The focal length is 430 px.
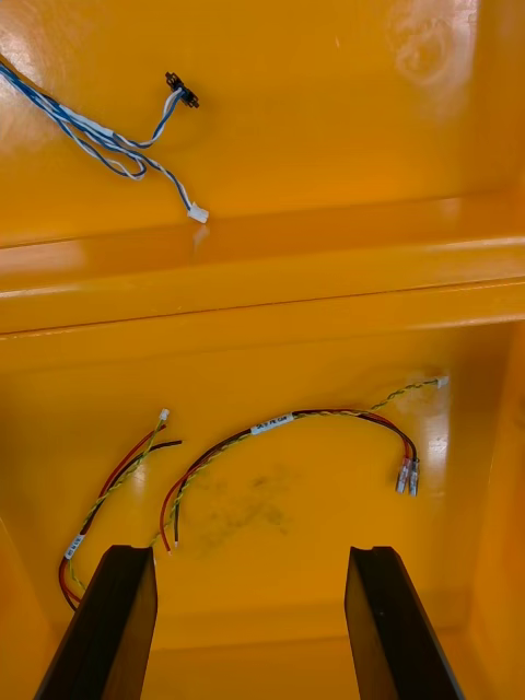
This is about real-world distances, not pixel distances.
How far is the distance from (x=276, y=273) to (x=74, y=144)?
0.352 feet

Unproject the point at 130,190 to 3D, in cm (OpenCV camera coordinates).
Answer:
(-5.2, -6.8, 18.3)

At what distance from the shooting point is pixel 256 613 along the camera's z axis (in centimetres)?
30.1

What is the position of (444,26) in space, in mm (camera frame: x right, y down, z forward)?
(73, -123, 162)

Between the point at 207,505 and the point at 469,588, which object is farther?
the point at 469,588

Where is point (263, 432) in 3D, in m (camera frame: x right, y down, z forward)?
(0.005, 0.045, 0.236)

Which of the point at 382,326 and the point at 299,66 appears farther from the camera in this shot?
the point at 299,66

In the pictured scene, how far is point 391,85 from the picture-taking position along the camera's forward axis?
0.170m

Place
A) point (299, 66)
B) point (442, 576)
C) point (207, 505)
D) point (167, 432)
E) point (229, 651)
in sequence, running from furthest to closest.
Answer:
1. point (229, 651)
2. point (442, 576)
3. point (207, 505)
4. point (167, 432)
5. point (299, 66)

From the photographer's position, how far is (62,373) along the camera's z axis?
219 millimetres

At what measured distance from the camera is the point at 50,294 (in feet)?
0.451

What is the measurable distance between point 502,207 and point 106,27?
0.549 ft

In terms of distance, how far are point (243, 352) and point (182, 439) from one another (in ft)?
0.204

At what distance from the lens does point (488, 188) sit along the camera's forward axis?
18.9cm

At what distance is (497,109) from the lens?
0.175m

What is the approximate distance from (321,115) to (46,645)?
1.216 ft

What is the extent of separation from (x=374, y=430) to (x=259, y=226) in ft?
0.424

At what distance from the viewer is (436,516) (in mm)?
267

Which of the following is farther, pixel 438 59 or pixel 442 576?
pixel 442 576

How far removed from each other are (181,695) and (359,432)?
22.8cm

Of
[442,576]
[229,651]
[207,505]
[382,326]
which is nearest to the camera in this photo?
[382,326]

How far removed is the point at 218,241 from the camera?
162 mm

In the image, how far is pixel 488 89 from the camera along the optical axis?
0.172 meters
